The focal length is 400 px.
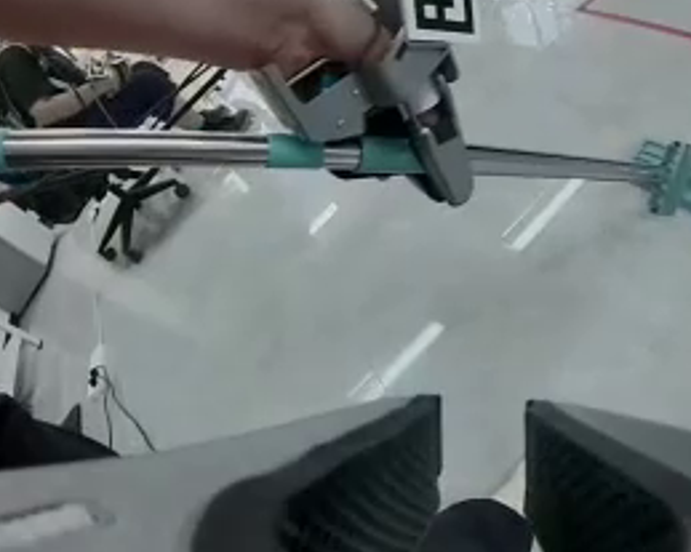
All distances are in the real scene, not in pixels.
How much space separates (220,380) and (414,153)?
1.006 meters

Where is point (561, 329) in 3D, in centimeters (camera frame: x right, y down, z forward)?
(36.7, 10.3, 63.4)

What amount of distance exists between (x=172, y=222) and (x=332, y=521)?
1858mm

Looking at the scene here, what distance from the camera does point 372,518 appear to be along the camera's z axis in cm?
9.1

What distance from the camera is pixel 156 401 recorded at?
1272 millimetres

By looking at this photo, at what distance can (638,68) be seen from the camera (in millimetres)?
716

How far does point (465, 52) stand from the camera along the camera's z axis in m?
1.132

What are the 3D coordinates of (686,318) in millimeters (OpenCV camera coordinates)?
(534, 89, 498)

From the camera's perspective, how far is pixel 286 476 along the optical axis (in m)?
0.078

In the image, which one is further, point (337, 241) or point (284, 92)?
point (337, 241)

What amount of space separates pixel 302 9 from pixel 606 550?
274 mm

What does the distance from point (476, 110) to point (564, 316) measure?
63.4 centimetres

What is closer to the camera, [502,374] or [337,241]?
[502,374]

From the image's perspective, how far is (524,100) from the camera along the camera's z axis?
0.900 meters

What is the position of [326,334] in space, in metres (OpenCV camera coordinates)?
(-0.045, 0.136, 0.969)

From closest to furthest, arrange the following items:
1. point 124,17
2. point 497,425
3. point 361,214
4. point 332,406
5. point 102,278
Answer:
point 124,17, point 497,425, point 332,406, point 361,214, point 102,278

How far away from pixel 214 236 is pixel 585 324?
4.104ft

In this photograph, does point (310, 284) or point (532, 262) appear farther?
point (310, 284)

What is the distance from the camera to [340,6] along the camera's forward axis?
0.724ft

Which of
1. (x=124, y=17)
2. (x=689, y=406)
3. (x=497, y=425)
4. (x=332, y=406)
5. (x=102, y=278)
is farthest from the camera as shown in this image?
(x=102, y=278)

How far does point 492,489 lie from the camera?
608 millimetres

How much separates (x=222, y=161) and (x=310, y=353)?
761mm

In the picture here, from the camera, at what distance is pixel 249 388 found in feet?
3.457
